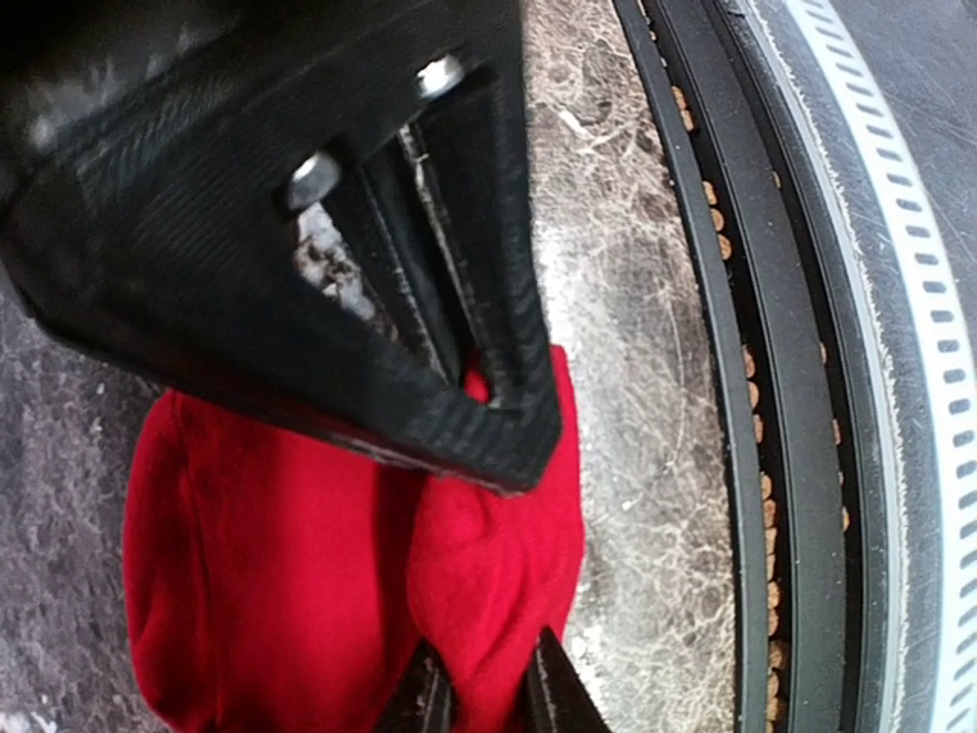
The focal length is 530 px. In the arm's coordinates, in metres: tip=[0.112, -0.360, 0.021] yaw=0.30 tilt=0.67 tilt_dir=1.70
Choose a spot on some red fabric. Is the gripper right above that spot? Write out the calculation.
Red fabric: at (293, 564)
Spot straight below the gripper: (487, 641)
Gap right in the image ≈ -0.038 m
Gap up in the image ≈ 0.014 m
Image right, in the arm's axes = (cos(yaw), sin(yaw)) = (cos(0.30), sin(0.30)) = (0.955, 0.296)
Image up, in the arm's axes = (-sin(yaw), cos(yaw)) = (-0.296, 0.955)
Move = gap right × image right + gap up × image up = -0.038 × (0.955, 0.296) + 0.014 × (-0.296, 0.955) = (-0.040, 0.002) m
Goal = tip + move = (0.112, -0.360) + (-0.040, 0.002) = (0.072, -0.358) m
Distance to move = √((-0.040)² + 0.002²) = 0.040 m
Lined up (within 0.02 m)? 0.040 ≥ 0.02, so no
